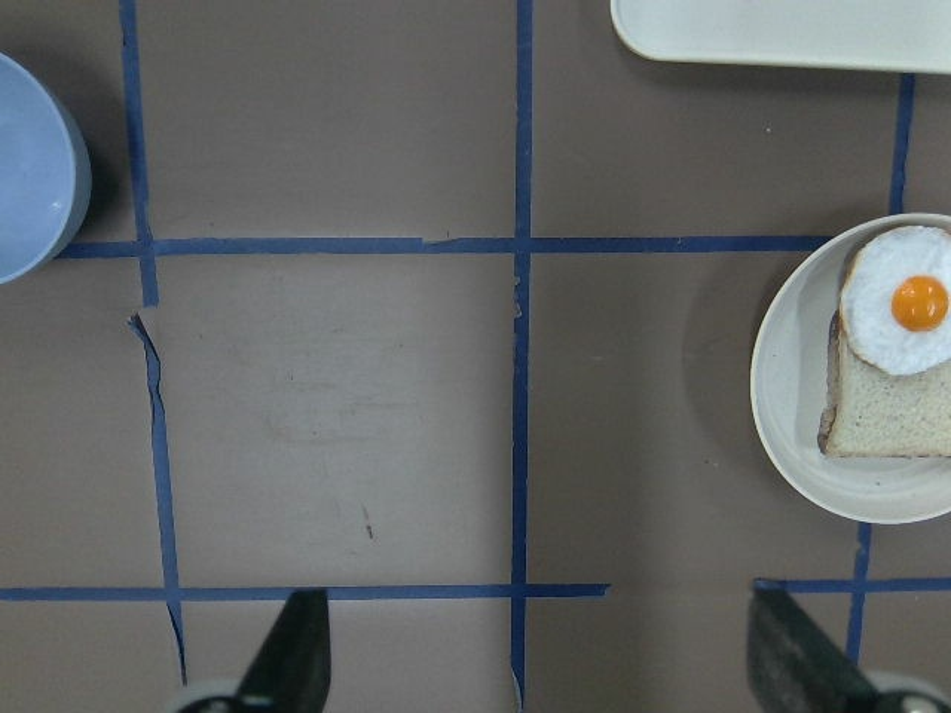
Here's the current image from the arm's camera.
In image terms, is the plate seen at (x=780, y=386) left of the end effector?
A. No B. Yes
A
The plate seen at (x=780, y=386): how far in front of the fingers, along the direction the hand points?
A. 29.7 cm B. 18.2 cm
A
